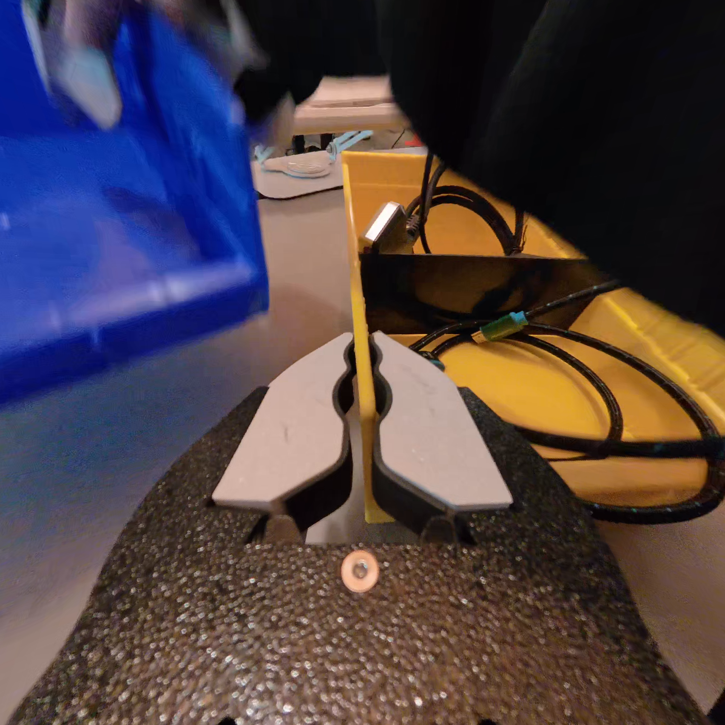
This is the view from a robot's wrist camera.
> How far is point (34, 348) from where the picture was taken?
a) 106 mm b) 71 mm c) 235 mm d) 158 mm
a) 106 mm
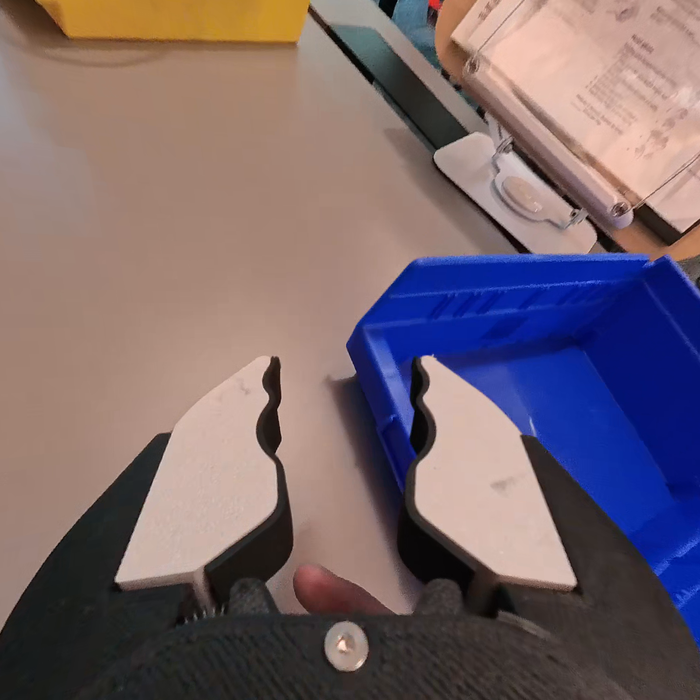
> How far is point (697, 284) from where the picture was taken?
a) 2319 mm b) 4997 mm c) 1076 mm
a) 2319 mm
